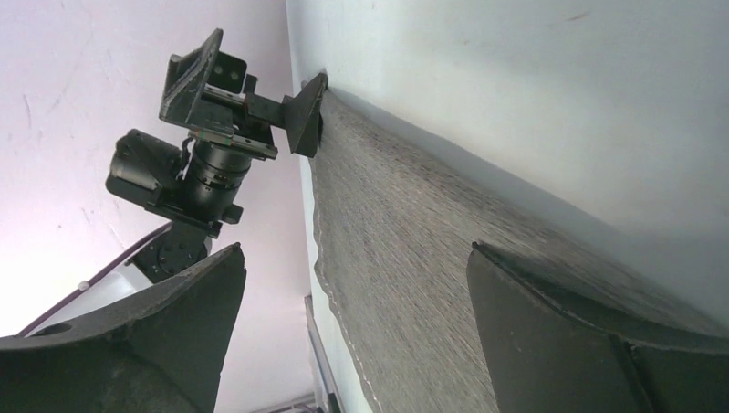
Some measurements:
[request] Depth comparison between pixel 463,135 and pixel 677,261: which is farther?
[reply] Pixel 463,135 is more distant.
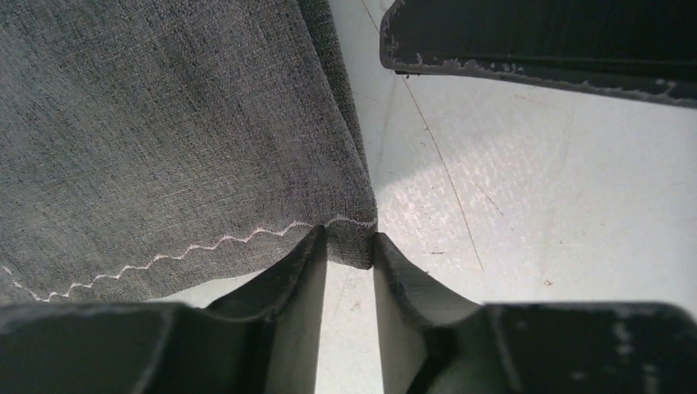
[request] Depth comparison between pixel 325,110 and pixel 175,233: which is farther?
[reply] Pixel 175,233 is more distant.
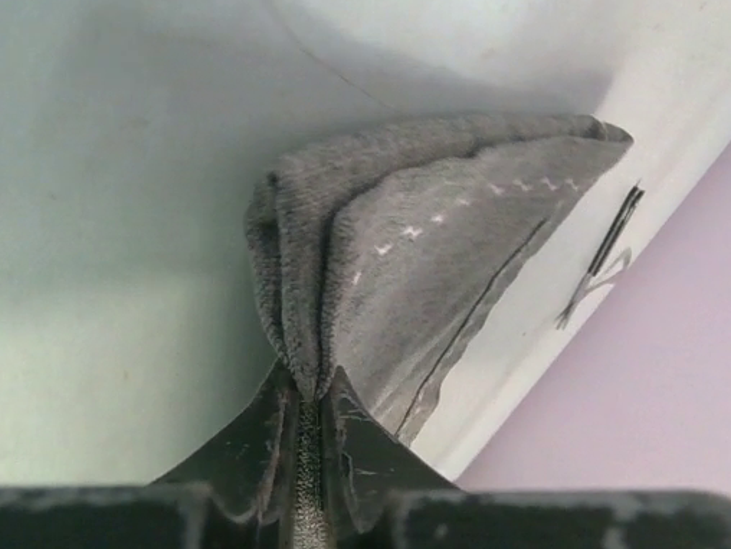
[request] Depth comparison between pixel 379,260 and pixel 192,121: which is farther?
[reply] Pixel 379,260 is more distant.
